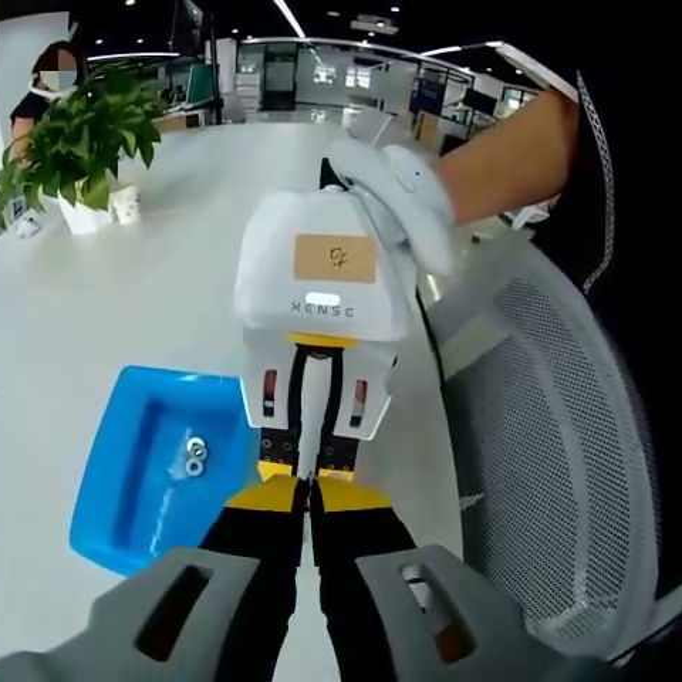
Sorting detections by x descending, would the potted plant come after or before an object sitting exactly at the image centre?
after
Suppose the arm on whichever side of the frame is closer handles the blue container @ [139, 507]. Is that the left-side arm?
yes
